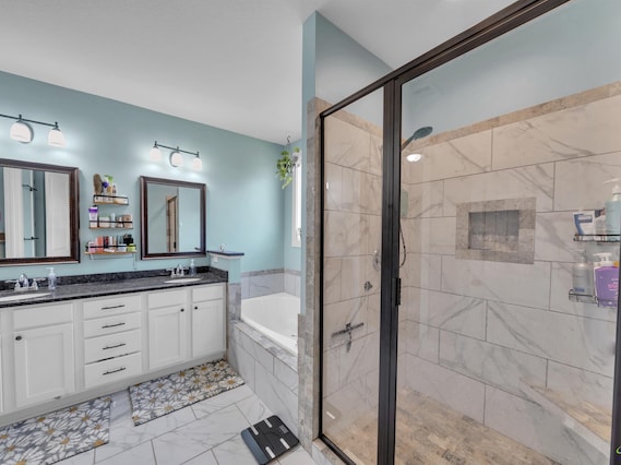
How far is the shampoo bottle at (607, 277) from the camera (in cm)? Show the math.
Edge pixels: (606, 253), (606, 306)
Real size ~ 25.4 cm
Size in pixels = 306 - 253 = 53 px
Focal length ~ 250 px
Depth = focal length * real size / size in pixels = 250 * 25.4 / 53 = 119.8 cm
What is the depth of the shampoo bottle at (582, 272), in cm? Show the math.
Edge pixels: (582, 250), (582, 294)
Real size ~ 23.4 cm
Size in pixels = 294 - 250 = 44 px
Depth = focal length * real size / size in pixels = 250 * 23.4 / 44 = 133.0 cm
